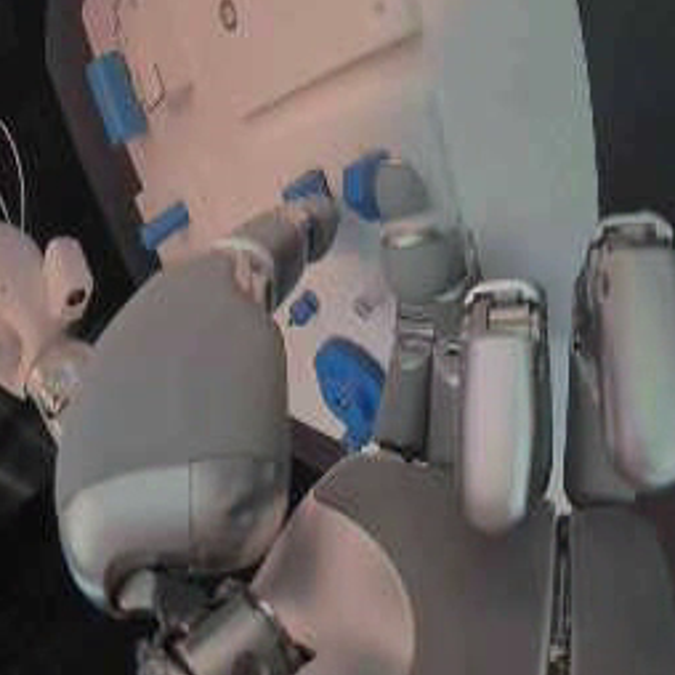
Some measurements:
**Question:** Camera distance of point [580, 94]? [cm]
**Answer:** approx. 8.0 cm

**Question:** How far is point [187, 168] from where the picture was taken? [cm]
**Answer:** approx. 23.5 cm

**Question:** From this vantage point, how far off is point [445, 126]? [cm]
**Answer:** approx. 11.1 cm

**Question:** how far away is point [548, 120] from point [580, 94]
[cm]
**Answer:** approx. 1.2 cm

